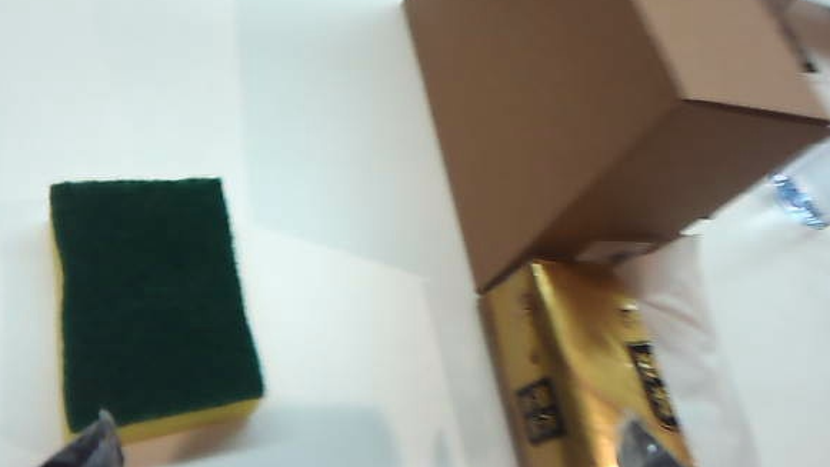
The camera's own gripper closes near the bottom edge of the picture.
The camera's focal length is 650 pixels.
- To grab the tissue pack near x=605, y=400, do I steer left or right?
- Right.
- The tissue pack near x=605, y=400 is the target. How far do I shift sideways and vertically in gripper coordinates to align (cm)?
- 8.5cm right; 14.2cm down.
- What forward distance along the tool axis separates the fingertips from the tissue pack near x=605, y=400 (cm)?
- About 14.1cm.
